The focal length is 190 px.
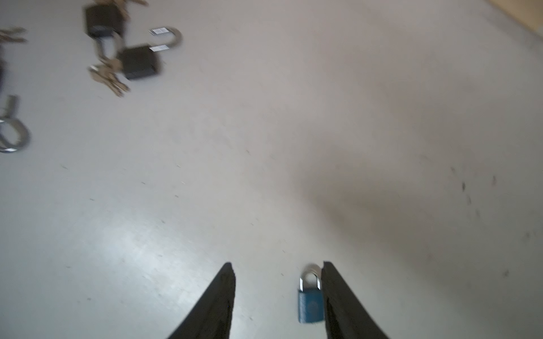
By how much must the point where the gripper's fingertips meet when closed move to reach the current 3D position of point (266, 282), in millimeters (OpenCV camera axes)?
(-11, 58, 92)

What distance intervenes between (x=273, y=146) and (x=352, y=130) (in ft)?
0.293

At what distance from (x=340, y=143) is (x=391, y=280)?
141mm

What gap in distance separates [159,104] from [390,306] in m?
0.308

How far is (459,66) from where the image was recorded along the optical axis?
233 mm

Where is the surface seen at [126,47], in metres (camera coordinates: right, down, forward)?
(-0.168, -0.122, 0.209)

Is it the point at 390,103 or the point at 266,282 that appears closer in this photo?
the point at 266,282

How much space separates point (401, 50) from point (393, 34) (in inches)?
0.88

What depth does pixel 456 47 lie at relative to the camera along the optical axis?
23.6cm

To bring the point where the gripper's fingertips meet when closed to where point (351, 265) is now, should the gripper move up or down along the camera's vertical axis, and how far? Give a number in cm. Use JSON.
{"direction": "down", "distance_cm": 4.5}

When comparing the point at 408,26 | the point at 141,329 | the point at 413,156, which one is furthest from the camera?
the point at 408,26

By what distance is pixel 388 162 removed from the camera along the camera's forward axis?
21.0cm

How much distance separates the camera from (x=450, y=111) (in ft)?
0.733

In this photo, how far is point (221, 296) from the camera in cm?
7.1

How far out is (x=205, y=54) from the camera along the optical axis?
21.4 cm

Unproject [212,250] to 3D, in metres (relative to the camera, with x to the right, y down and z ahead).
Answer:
(-0.065, 0.079, 0.187)

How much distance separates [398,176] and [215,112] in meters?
0.210

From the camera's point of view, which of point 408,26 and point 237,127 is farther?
point 408,26

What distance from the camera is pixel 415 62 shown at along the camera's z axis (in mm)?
229

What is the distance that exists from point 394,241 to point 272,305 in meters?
0.139

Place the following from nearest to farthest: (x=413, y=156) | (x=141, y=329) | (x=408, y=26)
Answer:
(x=141, y=329) < (x=413, y=156) < (x=408, y=26)

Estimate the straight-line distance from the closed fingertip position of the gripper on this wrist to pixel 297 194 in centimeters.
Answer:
10.9

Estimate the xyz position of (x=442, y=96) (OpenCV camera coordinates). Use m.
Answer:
(0.194, -0.076, 0.225)

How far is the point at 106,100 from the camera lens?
20.0 centimetres

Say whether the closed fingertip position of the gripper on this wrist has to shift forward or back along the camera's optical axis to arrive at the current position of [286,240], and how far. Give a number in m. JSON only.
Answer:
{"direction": "forward", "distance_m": 0.098}

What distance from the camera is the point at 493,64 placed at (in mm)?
236
